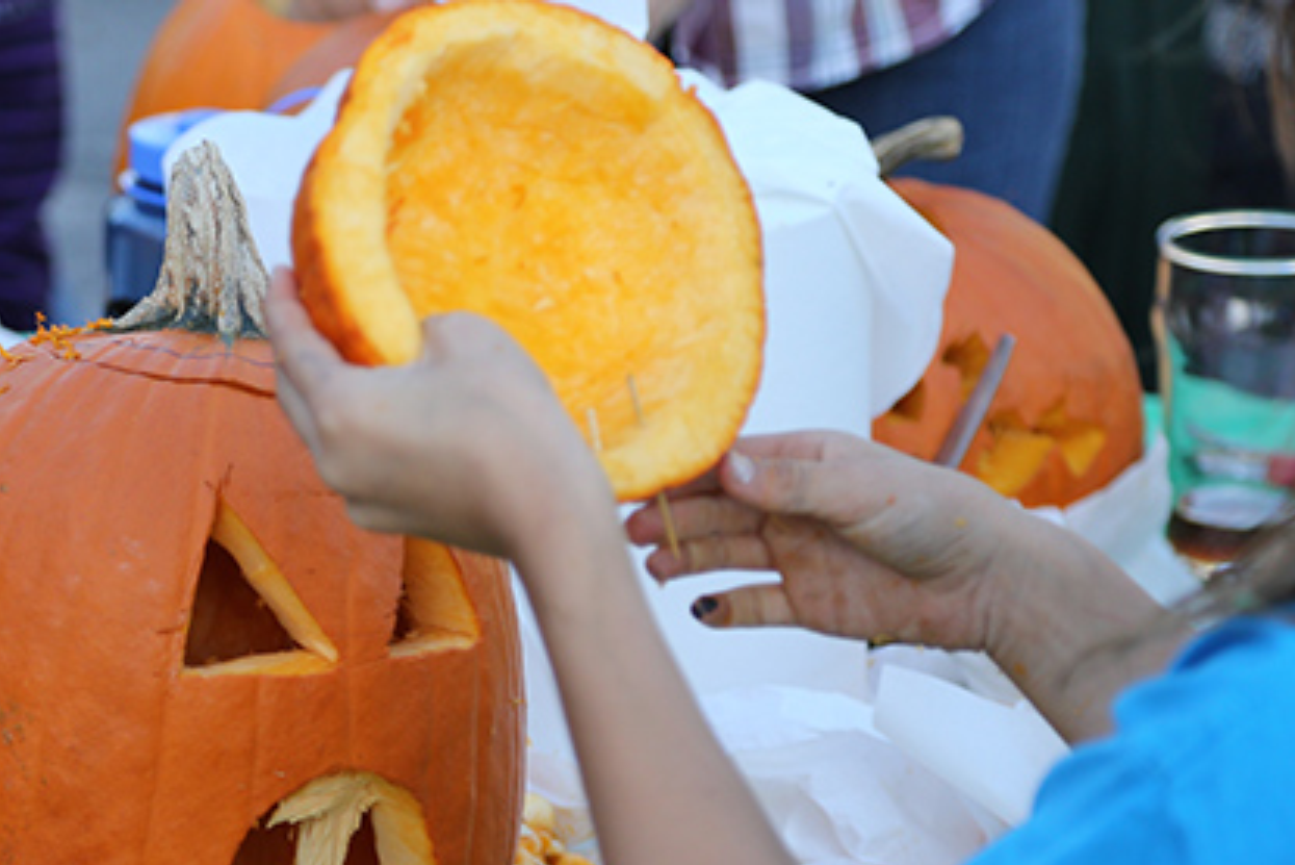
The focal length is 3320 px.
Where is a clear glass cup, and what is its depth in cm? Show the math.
Location: (1243, 363)
Edge pixels: (1212, 566), (1268, 210)
Size in the image = √((1268 − 1212)² + (566 − 210)²) = 360 px
Real size ≈ 14.5 cm
Distance from the camera = focal length × real size / size in the image = 3320 × 14.5 / 360 = 133.7 cm
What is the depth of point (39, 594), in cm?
88.0
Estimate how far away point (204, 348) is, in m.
0.909
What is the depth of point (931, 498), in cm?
79.1
